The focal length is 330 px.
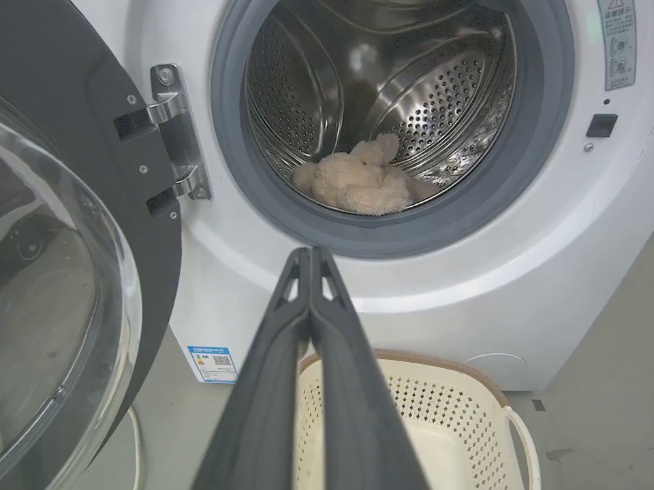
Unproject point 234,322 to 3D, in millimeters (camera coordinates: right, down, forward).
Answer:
(-144, 120, 513)

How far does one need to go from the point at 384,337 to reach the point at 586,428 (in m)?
0.41

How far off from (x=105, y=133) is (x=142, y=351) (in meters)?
0.22

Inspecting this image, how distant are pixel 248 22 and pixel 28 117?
0.628 feet

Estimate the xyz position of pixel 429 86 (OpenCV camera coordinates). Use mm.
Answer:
(168, -259, 555)

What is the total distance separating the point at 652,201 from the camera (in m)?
0.35

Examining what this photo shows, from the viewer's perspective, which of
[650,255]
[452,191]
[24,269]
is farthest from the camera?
[650,255]

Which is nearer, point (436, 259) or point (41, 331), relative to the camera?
point (41, 331)

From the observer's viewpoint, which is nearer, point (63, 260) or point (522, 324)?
point (63, 260)

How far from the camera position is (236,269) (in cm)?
45.3

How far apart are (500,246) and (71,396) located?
48.1 centimetres

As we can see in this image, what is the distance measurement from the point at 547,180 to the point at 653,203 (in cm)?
11.4

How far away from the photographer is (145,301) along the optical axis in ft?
1.11

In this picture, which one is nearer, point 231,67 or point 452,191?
point 231,67

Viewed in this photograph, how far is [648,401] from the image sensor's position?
0.58 metres

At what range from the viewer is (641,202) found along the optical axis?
1.151 ft

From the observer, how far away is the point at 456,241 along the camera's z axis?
42.1cm

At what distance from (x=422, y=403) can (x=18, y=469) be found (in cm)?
51.5

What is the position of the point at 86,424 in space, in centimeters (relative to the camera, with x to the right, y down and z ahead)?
(-18.6, 13.9, 24.5)

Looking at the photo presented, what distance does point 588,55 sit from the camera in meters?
0.30

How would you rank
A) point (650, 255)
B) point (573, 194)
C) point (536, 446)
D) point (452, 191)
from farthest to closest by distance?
point (650, 255) → point (536, 446) → point (452, 191) → point (573, 194)

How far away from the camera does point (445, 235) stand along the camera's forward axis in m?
0.42

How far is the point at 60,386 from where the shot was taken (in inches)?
11.07
